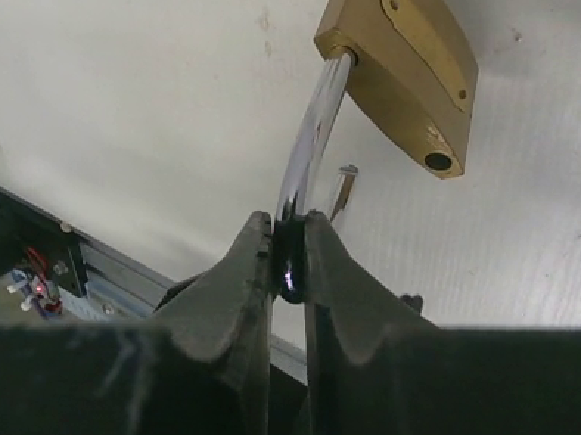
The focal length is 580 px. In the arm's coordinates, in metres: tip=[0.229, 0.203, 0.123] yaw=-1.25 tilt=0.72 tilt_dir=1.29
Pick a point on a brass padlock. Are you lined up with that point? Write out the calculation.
Brass padlock: pixel (413, 80)
Spot straight below the gripper: (452, 95)
Error right in the image ≈ 0.010 m (measured parallel to the ground, though from here the point appears left of the landing spot)
Error up in the image ≈ 0.026 m
Image right, in the arm's axes = (cos(yaw), sin(yaw)) = (cos(-1.25), sin(-1.25)) = (0.315, -0.949)
Image up, in the arm's axes = (-sin(yaw), cos(yaw)) = (0.949, 0.315)
Move = error right × image right + error up × image up = 0.010 × (0.315, -0.949) + 0.026 × (0.949, 0.315) = (0.028, -0.001) m
Target = tip + move = (0.229, 0.203) + (0.028, -0.001) = (0.257, 0.202) m
Distance to move = √(0.028² + (-0.001)²) = 0.028 m
Lined up (within 0.02 m)? 0.028 ≥ 0.02, so no
